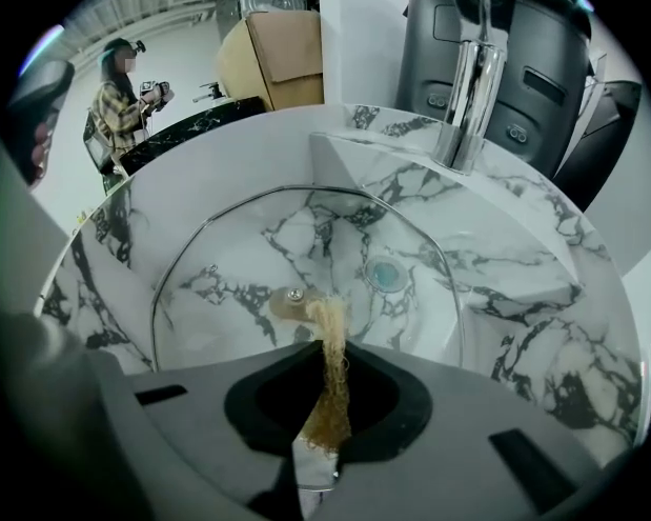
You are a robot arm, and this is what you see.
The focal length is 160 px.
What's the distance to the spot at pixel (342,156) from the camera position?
around 19.3 centimeters
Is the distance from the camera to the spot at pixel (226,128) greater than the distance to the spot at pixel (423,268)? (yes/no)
no
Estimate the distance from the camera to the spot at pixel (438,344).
around 14.4 centimeters
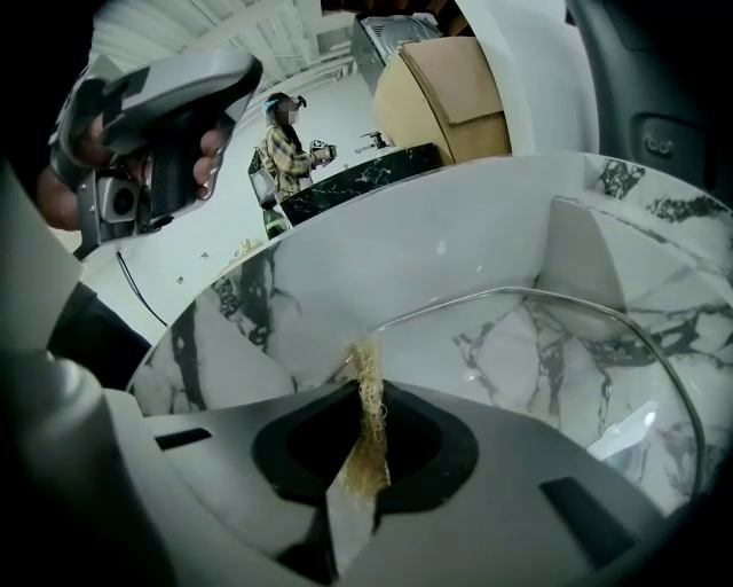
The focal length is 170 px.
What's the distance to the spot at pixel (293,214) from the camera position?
around 48.0 centimeters
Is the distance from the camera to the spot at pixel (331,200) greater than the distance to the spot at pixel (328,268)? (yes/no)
yes
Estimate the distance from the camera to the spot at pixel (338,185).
around 45.2 centimeters
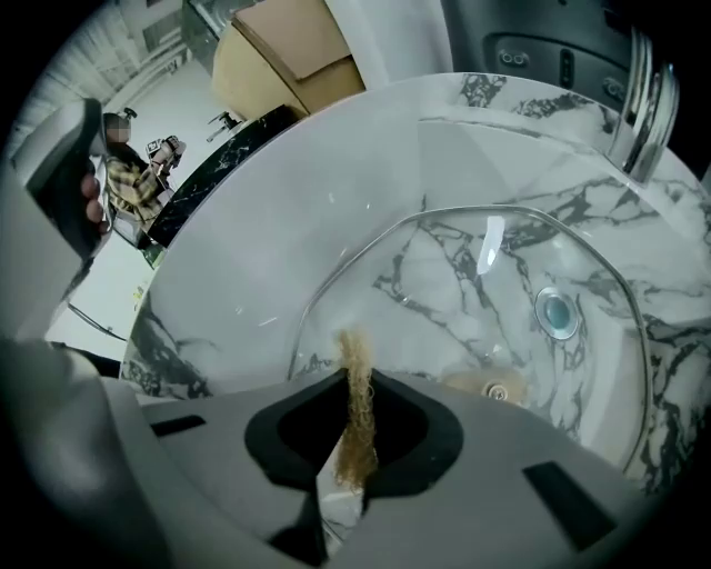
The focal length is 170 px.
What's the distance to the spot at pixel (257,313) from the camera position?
around 10.5 centimeters
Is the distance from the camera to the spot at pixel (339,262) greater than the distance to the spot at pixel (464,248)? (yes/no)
no
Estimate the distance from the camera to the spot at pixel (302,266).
around 11.6 centimeters
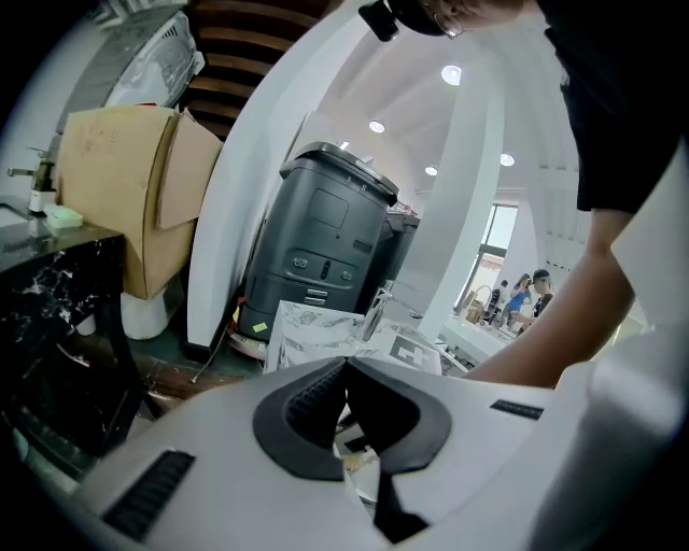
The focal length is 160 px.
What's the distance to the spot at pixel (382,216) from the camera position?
around 77.5 centimeters
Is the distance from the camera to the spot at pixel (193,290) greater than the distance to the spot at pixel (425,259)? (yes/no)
no
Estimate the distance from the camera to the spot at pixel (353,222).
around 69.2 centimeters
